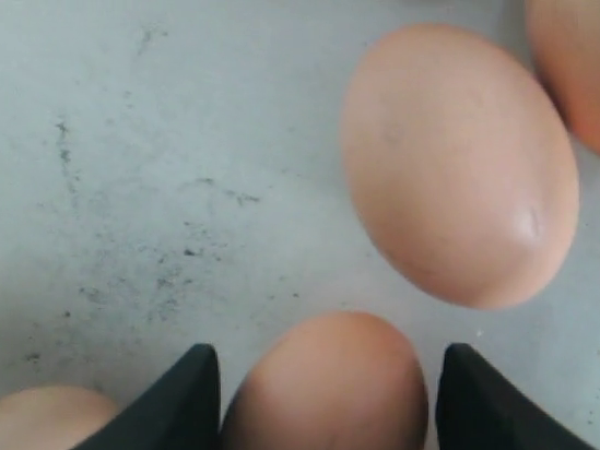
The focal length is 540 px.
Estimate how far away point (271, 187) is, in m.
0.14
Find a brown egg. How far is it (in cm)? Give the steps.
Location: (461, 166)
Endpoints: (396, 32), (522, 301)
Size in the image = √((522 - 396)² + (301 - 32)²) = 297 px
True size ≈ 5.6 cm
Depth = focal length · true size / size in the image = 540 · 5.6 / 297 = 10.2 cm
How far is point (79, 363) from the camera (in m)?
0.16
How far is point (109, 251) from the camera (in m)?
0.15
